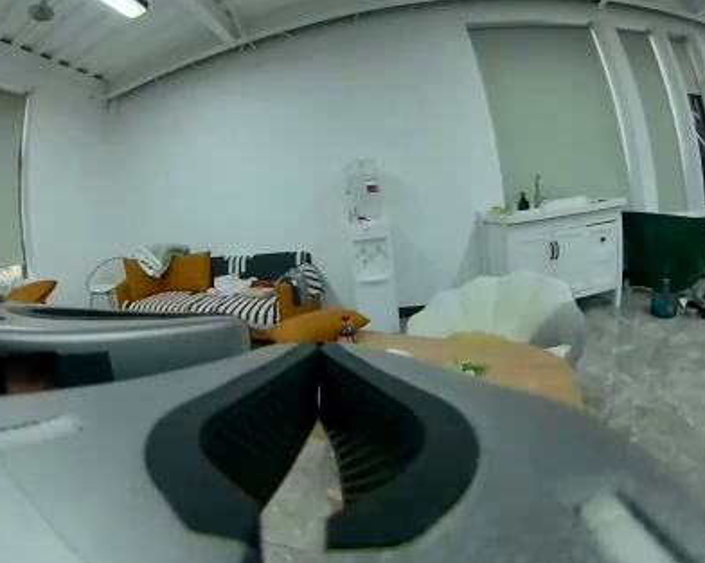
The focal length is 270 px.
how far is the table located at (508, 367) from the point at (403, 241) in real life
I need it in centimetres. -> 149.5 centimetres
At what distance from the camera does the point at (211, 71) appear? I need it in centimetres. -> 187.1 centimetres
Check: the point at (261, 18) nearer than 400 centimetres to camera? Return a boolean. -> true
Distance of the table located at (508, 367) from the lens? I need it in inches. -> 29.8 inches
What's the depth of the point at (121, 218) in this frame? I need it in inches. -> 94.0 inches
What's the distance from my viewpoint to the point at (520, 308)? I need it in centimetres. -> 136.0 centimetres
